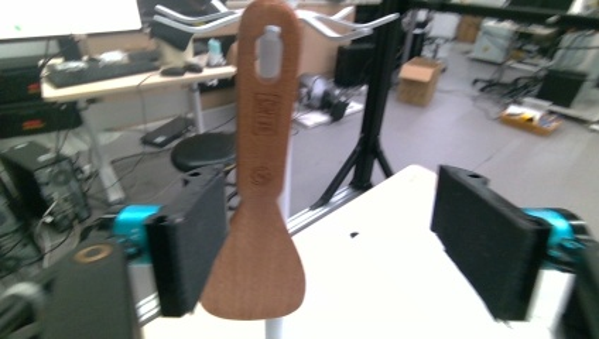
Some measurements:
Prompt: Please compute the straight-line distance between the desk at column 134, row 78 and the keyboard at column 102, row 71. In m, please.
Response: 0.15

Prompt: What is the range offset of pixel column 466, row 146 behind pixel column 308, row 276 (m)?
Response: 1.82

Prompt: Pixel column 411, row 30 is how far from the camera (m)?
Response: 3.45

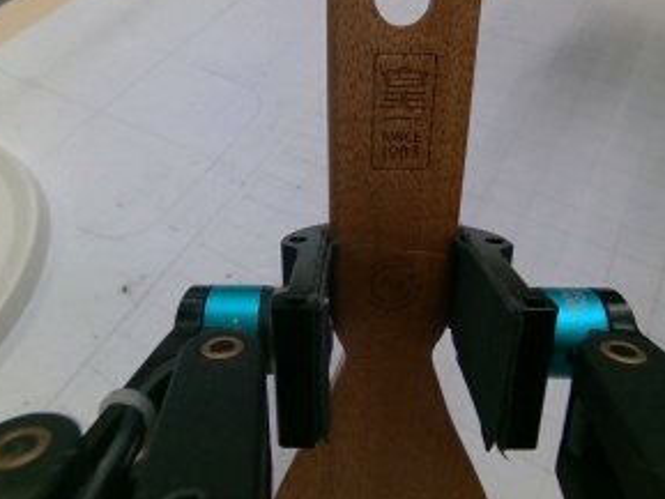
Prompt: Please compute the straight-line distance between pixel column 344, row 258 and the handle at column 406, row 141. In m, please.
Response: 0.02

Prompt: The handle at column 406, row 141 is how far from the camera (m)?
Response: 0.08

